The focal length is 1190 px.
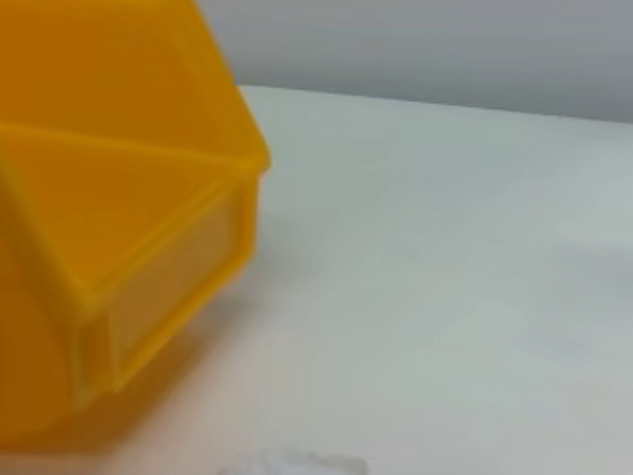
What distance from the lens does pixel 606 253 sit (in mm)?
517

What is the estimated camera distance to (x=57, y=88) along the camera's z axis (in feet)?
1.421

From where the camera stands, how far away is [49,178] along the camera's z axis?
44.1 centimetres

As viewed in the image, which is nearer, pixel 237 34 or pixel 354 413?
pixel 354 413

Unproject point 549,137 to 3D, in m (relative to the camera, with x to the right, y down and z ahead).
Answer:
(0.128, -0.055, 0.668)

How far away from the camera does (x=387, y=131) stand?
2.200 ft

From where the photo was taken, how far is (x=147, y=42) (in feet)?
1.368

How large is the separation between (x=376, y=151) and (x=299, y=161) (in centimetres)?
4.5

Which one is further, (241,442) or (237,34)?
(237,34)

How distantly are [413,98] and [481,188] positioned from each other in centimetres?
19.4

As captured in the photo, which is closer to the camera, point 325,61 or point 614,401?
point 614,401

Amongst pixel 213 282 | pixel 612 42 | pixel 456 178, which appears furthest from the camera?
pixel 612 42

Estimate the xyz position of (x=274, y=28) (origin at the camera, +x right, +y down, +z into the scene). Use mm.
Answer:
(-27, -136, 768)

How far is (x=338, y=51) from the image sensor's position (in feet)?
2.516

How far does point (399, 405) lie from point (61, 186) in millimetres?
151

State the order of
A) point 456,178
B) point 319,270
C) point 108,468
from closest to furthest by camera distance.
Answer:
point 108,468, point 319,270, point 456,178

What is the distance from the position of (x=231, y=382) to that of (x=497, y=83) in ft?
1.364

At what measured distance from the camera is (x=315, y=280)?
0.477 metres

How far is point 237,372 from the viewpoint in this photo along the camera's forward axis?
40.3cm

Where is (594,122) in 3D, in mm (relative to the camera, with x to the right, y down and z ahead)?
(160, -67, 702)

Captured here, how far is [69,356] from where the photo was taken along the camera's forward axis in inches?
12.26

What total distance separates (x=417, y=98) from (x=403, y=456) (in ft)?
1.438

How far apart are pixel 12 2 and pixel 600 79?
1.417 feet
